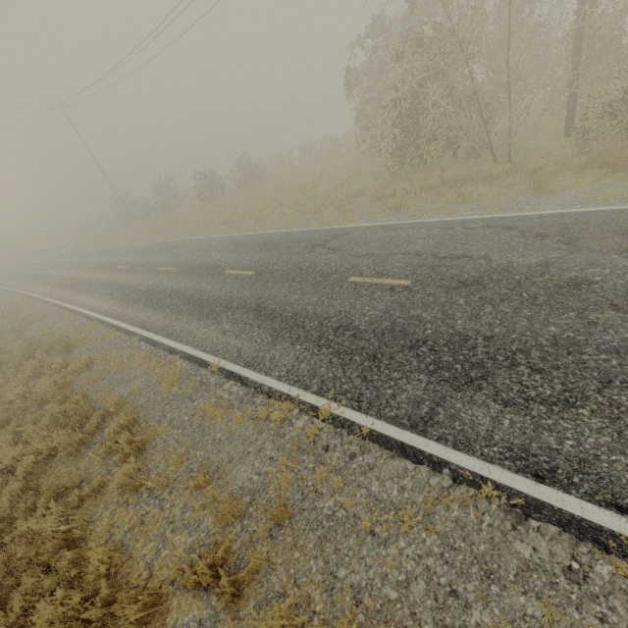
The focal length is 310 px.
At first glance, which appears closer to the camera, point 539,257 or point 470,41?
point 539,257

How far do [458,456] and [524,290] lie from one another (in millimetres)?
3591

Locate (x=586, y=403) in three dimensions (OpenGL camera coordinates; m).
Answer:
(3.51, -1.16, -4.05)

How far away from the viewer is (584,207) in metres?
7.88

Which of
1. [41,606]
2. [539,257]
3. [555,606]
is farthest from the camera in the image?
[539,257]

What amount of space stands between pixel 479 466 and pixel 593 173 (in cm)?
970

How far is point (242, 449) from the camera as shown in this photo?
5.62 metres

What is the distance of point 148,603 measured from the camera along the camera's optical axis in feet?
13.3

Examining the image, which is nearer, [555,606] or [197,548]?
[555,606]

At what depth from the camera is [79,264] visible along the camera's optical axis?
2512 centimetres

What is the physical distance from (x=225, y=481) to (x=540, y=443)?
4.65m

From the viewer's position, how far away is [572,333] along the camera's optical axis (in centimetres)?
488

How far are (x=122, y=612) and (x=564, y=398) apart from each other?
6.51m

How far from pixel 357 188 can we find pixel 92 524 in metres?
15.2

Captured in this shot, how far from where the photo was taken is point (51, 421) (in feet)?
28.4

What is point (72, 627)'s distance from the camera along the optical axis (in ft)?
13.4

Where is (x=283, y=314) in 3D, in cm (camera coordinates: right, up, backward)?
(-82, -1, -834)

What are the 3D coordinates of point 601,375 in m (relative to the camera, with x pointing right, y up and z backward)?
(3.89, -0.83, -4.24)

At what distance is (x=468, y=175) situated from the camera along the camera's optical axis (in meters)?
11.8

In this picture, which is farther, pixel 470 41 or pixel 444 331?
pixel 470 41

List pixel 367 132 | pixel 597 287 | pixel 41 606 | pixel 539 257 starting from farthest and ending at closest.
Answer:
1. pixel 367 132
2. pixel 539 257
3. pixel 597 287
4. pixel 41 606
